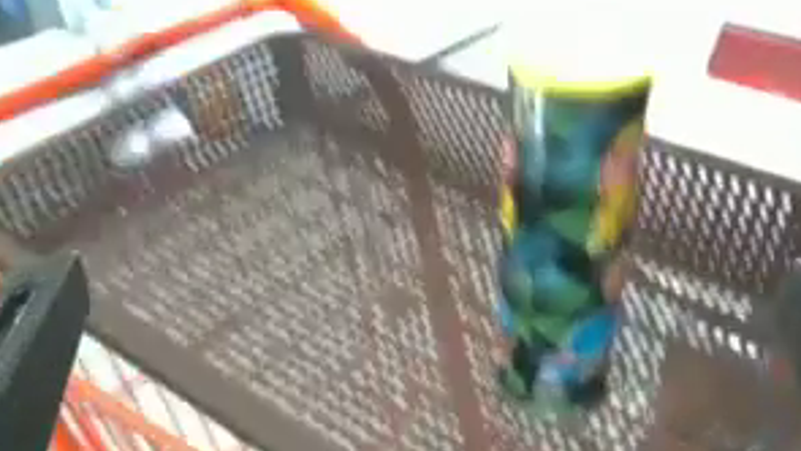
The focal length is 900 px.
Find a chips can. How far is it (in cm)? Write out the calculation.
Location: (563, 232)
Endpoints: (504, 236), (620, 244)
Size in pixels = √((620 − 504)² + (244 − 236)²) = 116 px
Real size ≈ 5.6 cm
Depth = focal length × real size ÷ size in pixels = 900 × 5.6 ÷ 116 = 43.4 cm
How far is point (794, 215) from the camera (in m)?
0.535
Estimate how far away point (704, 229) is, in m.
0.572
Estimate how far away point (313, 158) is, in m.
0.713
